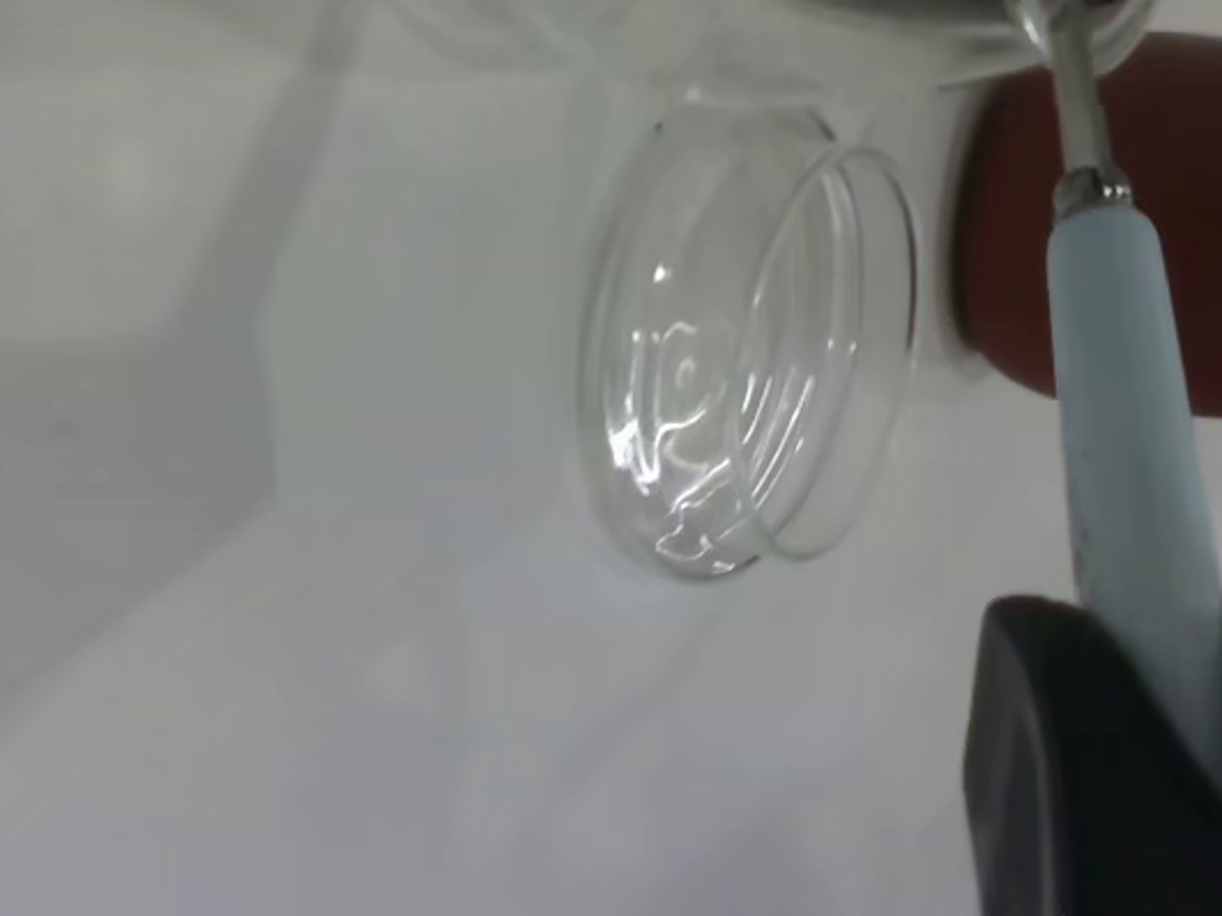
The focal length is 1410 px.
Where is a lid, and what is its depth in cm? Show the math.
Location: (749, 339)
Endpoints: (731, 573), (766, 114)
Size in pixels = sqrt((766 - 731)**2 + (573 - 114)**2) = 460 px
Real size ~ 9.1 cm
Depth = focal length * real size / size in pixels = 1410 * 9.1 / 460 = 27.9 cm
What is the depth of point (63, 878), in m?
0.163
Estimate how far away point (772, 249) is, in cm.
26.5
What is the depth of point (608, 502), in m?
0.241
